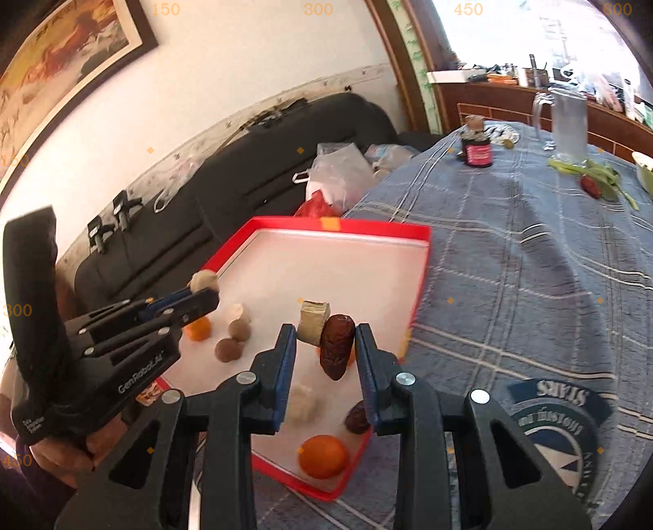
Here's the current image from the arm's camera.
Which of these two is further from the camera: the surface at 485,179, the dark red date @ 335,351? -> surface at 485,179
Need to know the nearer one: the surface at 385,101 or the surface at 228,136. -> surface at 228,136
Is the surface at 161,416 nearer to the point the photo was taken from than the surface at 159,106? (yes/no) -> yes
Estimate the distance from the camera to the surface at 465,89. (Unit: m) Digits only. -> 0.771
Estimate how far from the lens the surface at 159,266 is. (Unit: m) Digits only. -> 0.904
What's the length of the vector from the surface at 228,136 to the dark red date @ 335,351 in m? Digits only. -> 1.275
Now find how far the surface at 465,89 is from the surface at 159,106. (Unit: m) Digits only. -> 1.436
